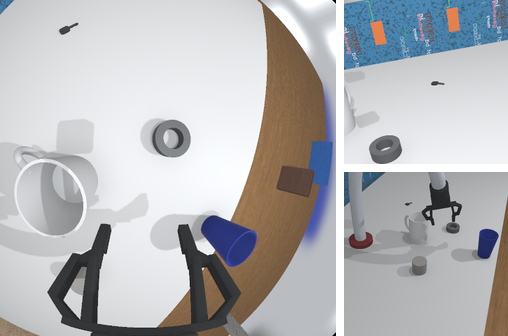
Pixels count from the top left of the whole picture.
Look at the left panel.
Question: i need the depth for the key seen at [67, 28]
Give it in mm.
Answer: 155 mm

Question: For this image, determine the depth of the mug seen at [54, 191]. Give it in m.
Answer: 0.181 m

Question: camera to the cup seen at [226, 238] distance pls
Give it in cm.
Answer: 21.0 cm

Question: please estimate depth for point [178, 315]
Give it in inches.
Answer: 57.8 in

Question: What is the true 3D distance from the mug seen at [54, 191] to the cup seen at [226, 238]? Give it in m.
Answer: 0.266 m

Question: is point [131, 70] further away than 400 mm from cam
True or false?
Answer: false

